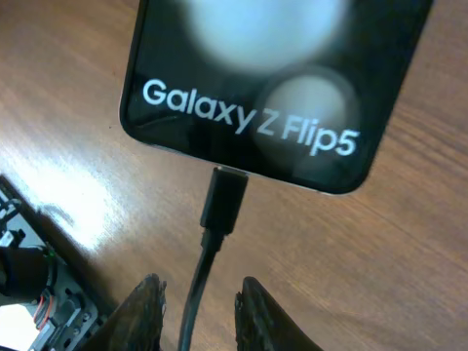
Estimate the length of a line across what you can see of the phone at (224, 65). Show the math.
Real size ≈ 6.9 cm
Edge pixels: (132, 47), (395, 99)
Apparent size = sqrt((395 - 132)^2 + (99 - 47)^2) = 268 px
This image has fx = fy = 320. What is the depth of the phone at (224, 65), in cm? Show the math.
Distance = focal length * real size / apparent size = 320 * 6.9 / 268 = 8.2 cm
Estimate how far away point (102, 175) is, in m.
0.42
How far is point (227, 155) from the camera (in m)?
0.09
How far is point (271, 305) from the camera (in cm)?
7.2
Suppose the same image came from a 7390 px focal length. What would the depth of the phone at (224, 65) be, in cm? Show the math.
Distance = focal length * real size / apparent size = 7390 * 6.9 / 268 = 190.3 cm
